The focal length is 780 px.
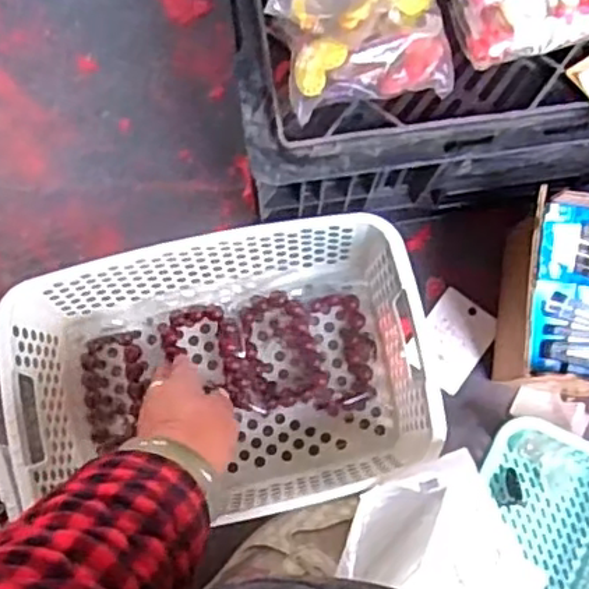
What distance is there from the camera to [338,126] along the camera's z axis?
18.99 inches

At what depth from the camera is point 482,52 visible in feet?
1.531

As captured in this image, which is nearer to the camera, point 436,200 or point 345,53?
point 345,53

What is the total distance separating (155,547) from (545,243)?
0.339 metres

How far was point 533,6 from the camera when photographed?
433 millimetres

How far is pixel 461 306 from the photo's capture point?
25.73 inches

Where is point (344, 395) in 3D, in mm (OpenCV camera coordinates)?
(41, 83, 634)

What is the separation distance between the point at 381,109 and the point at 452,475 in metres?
0.246

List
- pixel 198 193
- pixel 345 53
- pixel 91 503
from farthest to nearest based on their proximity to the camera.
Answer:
pixel 198 193 → pixel 345 53 → pixel 91 503

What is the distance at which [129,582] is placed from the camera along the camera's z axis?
0.360 meters

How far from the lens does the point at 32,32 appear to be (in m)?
0.684

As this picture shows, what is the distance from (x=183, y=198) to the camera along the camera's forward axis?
66.8 cm

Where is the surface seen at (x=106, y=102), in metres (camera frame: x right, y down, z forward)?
(-0.160, -0.163, 0.676)

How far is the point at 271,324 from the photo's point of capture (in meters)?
0.646

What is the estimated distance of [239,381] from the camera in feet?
2.046

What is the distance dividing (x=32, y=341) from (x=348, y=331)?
0.247m

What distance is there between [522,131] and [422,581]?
28.9 cm

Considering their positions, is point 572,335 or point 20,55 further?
point 20,55

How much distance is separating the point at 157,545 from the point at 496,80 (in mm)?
345

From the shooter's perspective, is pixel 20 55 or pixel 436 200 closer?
pixel 436 200

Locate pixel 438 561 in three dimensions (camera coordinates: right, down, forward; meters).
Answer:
(0.094, 0.174, 0.498)

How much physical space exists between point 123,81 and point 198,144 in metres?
0.084

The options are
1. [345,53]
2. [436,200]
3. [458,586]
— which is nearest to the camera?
[345,53]
